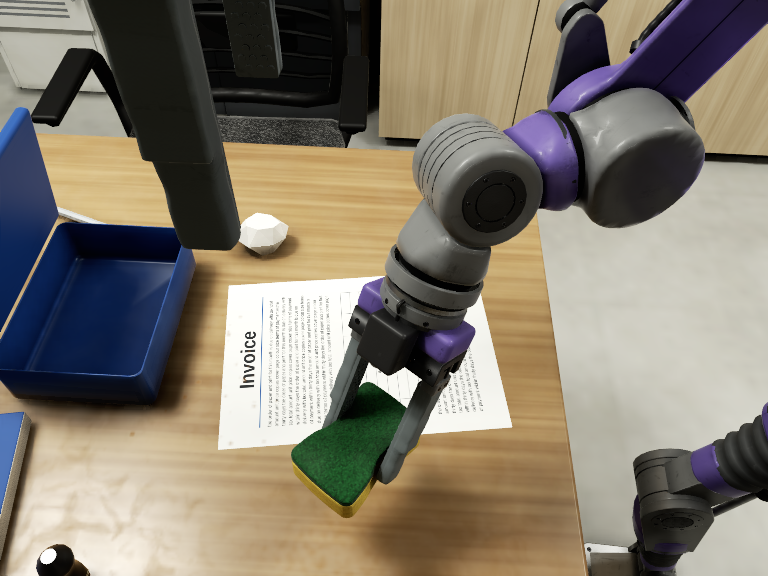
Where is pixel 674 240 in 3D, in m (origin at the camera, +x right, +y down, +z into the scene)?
(0.814, -0.133, 1.857)

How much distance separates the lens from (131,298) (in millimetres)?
768

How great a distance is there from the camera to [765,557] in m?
1.314

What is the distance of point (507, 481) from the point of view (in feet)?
2.106

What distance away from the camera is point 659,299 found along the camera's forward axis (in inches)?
67.80

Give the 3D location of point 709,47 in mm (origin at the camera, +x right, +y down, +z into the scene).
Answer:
(205, -151, 417)

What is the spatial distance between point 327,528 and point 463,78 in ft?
4.968

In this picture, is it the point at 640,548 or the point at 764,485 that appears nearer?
the point at 764,485

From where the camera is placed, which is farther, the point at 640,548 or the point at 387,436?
the point at 640,548

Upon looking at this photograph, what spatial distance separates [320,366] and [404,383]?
0.093m

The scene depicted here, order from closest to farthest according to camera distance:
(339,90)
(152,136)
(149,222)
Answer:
(152,136), (149,222), (339,90)

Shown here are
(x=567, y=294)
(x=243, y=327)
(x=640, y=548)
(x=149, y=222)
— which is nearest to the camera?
(x=243, y=327)

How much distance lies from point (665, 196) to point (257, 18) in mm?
303

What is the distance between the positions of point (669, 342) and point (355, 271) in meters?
1.124

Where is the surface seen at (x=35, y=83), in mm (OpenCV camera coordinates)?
(-1154, -677, 2194)

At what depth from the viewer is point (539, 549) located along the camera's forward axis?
1.975 feet

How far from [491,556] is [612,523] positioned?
0.871m

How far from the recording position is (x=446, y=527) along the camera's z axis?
0.613 metres

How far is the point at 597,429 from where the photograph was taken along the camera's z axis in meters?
1.482

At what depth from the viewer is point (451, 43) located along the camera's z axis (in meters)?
1.778

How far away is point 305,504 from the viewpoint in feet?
2.043

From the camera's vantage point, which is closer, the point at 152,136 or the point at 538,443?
the point at 152,136

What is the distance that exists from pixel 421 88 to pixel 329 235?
117.6 cm
